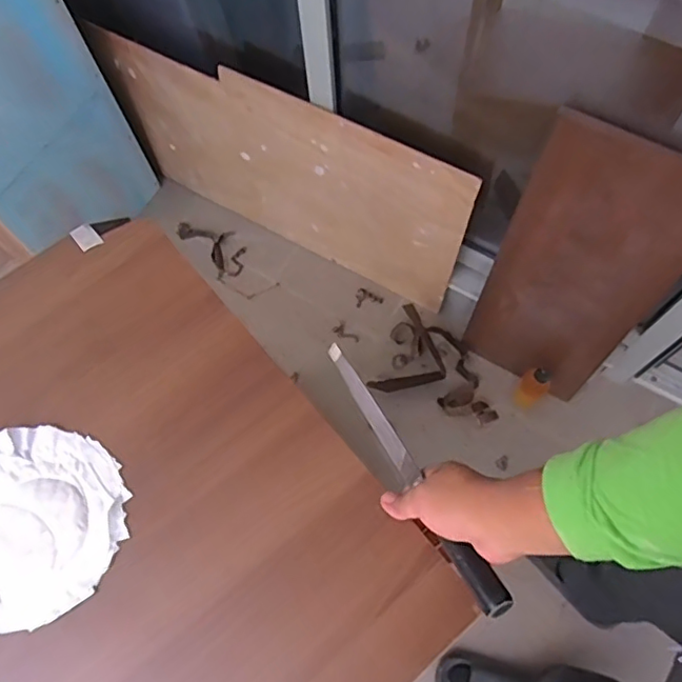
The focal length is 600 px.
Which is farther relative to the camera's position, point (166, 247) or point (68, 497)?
point (166, 247)

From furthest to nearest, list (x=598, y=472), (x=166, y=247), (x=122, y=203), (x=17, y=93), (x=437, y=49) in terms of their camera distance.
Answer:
(x=122, y=203)
(x=17, y=93)
(x=437, y=49)
(x=166, y=247)
(x=598, y=472)

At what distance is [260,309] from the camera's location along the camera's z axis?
138.3cm

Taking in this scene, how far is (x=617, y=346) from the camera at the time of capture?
43.62 inches

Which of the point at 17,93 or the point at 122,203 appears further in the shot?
the point at 122,203

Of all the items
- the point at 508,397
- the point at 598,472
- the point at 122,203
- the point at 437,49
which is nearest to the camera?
the point at 598,472

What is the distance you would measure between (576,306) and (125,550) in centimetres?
81.9

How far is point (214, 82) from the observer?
3.749ft

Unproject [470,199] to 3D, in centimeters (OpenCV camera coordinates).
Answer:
(22.4, -24.4, 103.2)

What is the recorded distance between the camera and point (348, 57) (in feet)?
3.29

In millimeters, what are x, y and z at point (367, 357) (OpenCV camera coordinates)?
(59, 36, 1323)

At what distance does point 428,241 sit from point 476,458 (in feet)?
1.48

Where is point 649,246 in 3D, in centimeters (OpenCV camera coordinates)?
(46.1, -14.1, 89.4)

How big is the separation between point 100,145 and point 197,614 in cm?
104.5

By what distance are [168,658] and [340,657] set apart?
0.15 metres

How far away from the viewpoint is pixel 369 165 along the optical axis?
1087 mm

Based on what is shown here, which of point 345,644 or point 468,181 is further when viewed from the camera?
point 468,181

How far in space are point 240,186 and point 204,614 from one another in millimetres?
1015

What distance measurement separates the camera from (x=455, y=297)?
133.9 centimetres

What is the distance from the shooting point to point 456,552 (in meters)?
0.49

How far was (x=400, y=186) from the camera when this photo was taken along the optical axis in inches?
42.63

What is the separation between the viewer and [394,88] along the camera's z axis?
1.01m

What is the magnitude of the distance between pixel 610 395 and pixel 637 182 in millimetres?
551
